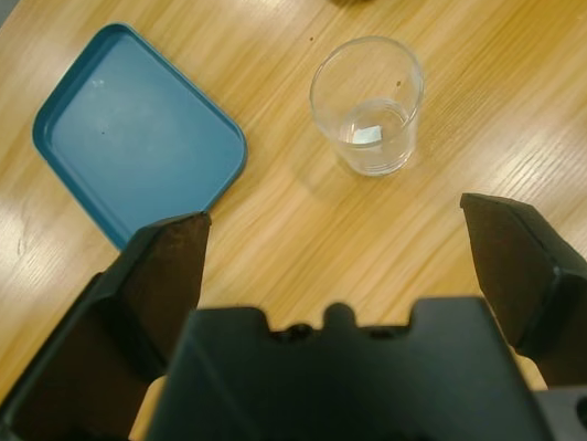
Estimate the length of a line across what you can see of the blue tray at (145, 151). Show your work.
True size ≈ 17.4 cm
Edges: (78, 202), (189, 81)
Size in pixels = √((189 - 78)² + (202 - 81)²) = 164 px
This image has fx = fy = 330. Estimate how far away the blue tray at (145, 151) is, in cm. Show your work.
Depth = focal length · true size / size in pixels = 330 · 17.4 / 164 = 35.0 cm
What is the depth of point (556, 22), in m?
0.262
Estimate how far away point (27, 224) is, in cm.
36.8
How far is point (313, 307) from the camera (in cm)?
29.1
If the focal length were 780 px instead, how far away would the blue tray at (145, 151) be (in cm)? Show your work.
Depth = focal length · true size / size in pixels = 780 · 17.4 / 164 = 82.8 cm
